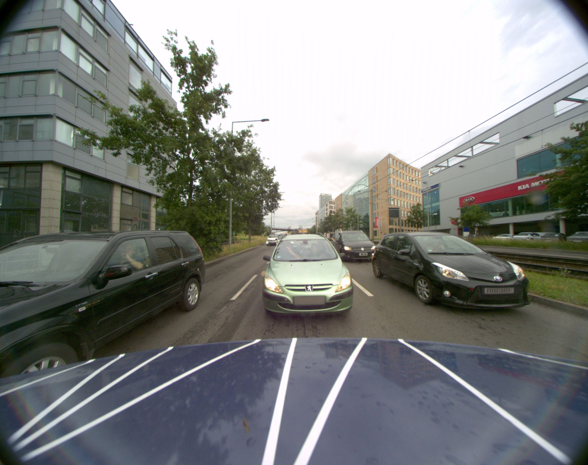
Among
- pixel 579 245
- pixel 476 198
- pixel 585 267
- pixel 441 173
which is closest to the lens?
pixel 585 267

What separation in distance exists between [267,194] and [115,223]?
16122 millimetres

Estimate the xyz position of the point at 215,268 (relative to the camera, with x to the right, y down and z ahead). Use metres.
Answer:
(-4.06, 1.69, 10.51)

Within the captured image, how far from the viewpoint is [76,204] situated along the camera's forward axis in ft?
55.5

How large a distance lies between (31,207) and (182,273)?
2087cm

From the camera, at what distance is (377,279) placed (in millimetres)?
6642

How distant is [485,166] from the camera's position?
122 feet

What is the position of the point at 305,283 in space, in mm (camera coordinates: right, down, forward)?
(185, 851, 3626)

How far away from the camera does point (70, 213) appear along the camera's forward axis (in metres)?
16.5

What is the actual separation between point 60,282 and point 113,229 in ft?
72.3

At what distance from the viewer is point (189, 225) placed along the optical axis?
12344 mm

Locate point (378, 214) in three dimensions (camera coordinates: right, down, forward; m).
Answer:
(31.45, -7.75, 77.88)

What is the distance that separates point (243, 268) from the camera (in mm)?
10332

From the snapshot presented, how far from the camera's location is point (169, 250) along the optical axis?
12.7 feet

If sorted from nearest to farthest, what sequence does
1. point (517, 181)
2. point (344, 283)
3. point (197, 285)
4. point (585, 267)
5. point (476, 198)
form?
1. point (344, 283)
2. point (197, 285)
3. point (585, 267)
4. point (517, 181)
5. point (476, 198)

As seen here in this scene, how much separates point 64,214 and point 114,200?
14.6 ft

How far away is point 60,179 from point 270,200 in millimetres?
18243

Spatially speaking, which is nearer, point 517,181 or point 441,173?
point 517,181

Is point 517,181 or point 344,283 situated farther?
point 517,181

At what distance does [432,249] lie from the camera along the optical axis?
554cm

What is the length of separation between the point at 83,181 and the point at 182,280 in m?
21.3

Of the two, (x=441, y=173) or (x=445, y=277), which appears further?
(x=441, y=173)

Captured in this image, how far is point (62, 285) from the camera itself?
123 inches
